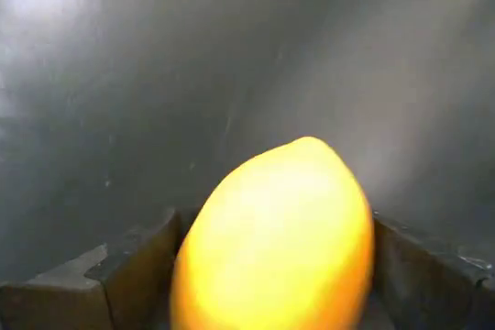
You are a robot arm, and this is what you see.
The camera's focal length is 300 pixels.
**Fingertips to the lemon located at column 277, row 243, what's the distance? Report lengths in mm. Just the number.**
24

